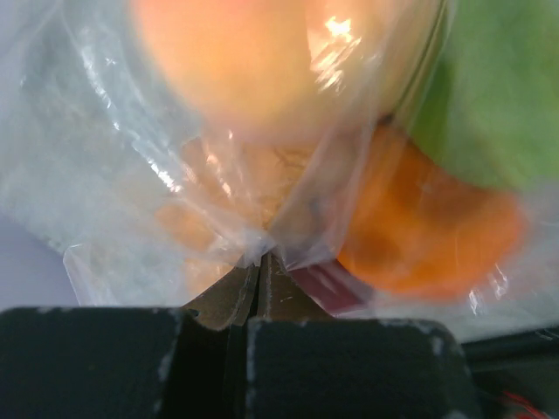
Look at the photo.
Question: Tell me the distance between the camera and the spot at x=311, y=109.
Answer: 16.4 cm.

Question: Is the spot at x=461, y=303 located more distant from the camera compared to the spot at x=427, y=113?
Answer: Yes.

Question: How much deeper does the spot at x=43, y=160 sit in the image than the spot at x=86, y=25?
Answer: 8.3 cm.

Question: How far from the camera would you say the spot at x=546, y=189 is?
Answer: 17.2 cm.

